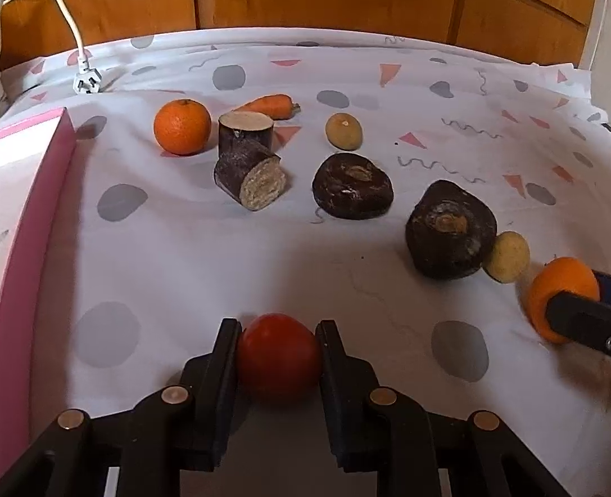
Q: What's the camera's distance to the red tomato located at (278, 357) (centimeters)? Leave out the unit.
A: 10.1
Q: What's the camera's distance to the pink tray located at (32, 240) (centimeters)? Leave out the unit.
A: 12.7
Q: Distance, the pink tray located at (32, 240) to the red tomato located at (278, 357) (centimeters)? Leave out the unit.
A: 12.9
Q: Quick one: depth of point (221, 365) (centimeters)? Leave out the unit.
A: 9.3
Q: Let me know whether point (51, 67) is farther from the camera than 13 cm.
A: yes
